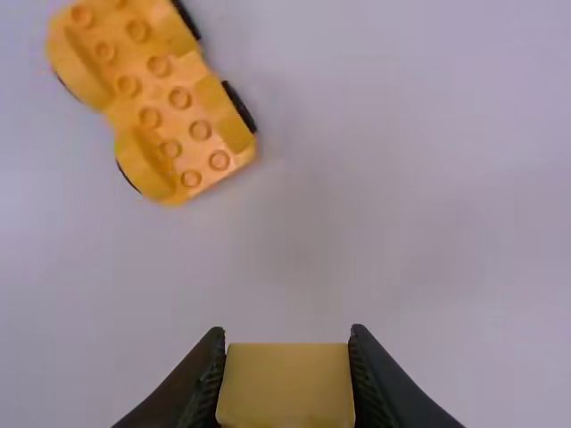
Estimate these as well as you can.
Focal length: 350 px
If I'm looking through this camera, how far away is pixel (21, 86)? [inches]
Answer:
about 6.7 inches
Tell me if the yellow block located at (285, 383) is nearer to the camera than 6 inches. Write 1 for yes and 0 for no.
Answer:
1
How far into the scene is pixel (358, 351), counting from the camera? [inches]
Answer:
about 3.2 inches
Tell me the distance between the camera and pixel (275, 283). [inches]
Answer:
about 7.5 inches
How far away does pixel (316, 100) sit from the point where this was shot? [inches]
Answer:
about 6.8 inches
Depth estimate for pixel (17, 409), please. [inches]
Answer:
about 8.1 inches
Estimate how far pixel (21, 86) lies from the yellow block located at (285, 383) in the physical scene. [inches]
Answer:
about 7.4 inches
